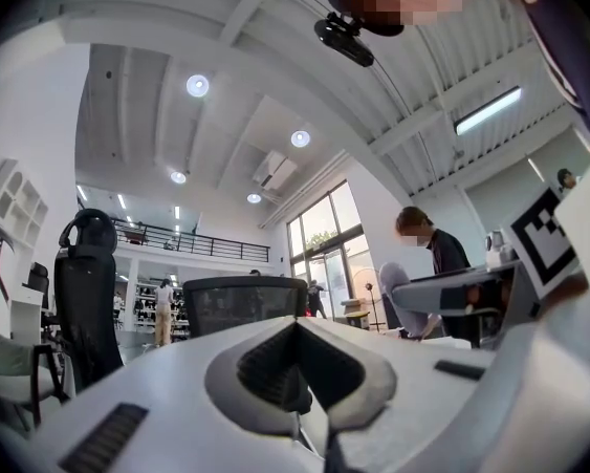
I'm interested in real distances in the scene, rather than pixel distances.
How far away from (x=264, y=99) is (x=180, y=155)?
10.241ft

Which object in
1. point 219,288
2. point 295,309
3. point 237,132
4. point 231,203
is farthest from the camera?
point 231,203

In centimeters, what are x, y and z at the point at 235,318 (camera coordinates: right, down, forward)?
(-21.8, 29.7, 51.8)

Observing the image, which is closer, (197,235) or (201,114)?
(201,114)

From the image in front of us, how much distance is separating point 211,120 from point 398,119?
4.42 meters

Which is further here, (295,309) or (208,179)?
(208,179)

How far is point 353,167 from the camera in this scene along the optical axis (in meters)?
4.27

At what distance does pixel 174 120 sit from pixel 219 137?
1.38 m

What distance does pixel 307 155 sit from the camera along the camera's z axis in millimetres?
4922

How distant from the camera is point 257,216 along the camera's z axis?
22.374 feet

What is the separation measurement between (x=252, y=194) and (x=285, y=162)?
1806mm

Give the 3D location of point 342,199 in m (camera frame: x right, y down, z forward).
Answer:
(1.457, -1.144, 4.726)

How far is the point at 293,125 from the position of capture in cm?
395.5

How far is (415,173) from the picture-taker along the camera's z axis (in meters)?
2.31

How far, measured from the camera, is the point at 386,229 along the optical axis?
10.889ft

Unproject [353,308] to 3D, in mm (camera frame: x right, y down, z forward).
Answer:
(1401, 1733, 3447)

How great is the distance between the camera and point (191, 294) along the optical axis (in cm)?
48.5

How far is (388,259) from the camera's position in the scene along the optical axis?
317.3 centimetres

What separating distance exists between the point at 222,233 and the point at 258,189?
2.19 metres

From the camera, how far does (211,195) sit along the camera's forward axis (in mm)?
5453

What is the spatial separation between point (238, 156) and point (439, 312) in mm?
5646

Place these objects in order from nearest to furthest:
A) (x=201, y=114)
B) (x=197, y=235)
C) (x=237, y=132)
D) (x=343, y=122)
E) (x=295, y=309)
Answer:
(x=295, y=309) < (x=343, y=122) < (x=201, y=114) < (x=237, y=132) < (x=197, y=235)

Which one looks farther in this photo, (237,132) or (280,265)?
(280,265)
